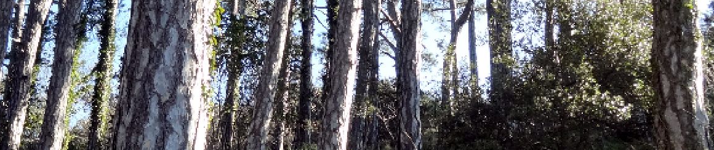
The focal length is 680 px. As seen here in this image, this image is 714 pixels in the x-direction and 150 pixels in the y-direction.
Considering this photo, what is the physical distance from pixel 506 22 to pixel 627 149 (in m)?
2.81

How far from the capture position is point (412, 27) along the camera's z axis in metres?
13.9

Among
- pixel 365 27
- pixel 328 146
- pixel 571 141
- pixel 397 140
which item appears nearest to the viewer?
pixel 328 146

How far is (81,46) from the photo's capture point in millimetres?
12631

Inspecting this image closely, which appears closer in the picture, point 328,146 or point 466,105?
point 328,146

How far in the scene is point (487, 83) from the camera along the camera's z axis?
12.4 metres

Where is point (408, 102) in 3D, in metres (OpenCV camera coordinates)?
(1.00, 0.56, 13.81)

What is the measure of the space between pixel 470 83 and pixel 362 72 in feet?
15.5

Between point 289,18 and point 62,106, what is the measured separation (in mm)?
5754

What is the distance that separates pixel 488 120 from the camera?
11540mm

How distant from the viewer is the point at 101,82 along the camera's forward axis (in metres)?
12.4

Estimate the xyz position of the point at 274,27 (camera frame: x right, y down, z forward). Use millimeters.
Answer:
(-1470, -846, 11990)

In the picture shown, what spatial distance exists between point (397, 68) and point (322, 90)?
2.01 m

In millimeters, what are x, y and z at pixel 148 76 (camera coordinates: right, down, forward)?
(-1061, 6, 3377)

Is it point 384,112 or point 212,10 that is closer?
point 212,10

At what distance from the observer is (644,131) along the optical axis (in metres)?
11.0

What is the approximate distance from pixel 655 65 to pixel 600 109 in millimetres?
2577

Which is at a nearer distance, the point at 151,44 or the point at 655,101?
the point at 151,44

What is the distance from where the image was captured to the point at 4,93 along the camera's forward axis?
1338 centimetres

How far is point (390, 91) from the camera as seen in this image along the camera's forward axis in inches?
681

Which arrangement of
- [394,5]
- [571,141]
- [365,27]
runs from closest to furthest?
[571,141], [365,27], [394,5]

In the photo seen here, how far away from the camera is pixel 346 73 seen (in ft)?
25.2

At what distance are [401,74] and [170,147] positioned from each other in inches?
432
